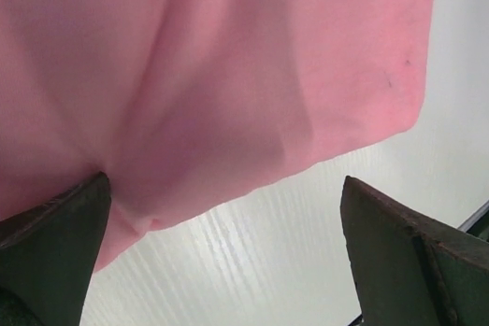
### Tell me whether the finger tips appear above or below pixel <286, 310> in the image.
above

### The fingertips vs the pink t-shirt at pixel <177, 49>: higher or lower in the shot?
lower

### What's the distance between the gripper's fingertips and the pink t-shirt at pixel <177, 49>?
about 2.0 inches

